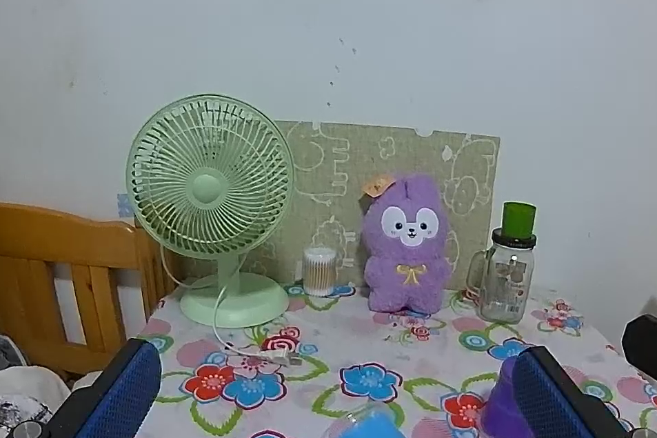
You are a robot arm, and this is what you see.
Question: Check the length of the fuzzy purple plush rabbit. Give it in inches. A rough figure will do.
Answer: 9

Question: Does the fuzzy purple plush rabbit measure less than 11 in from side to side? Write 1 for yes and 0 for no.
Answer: 1

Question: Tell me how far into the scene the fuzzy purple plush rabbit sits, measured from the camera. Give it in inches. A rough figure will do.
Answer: 25

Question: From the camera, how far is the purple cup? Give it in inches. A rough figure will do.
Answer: 14

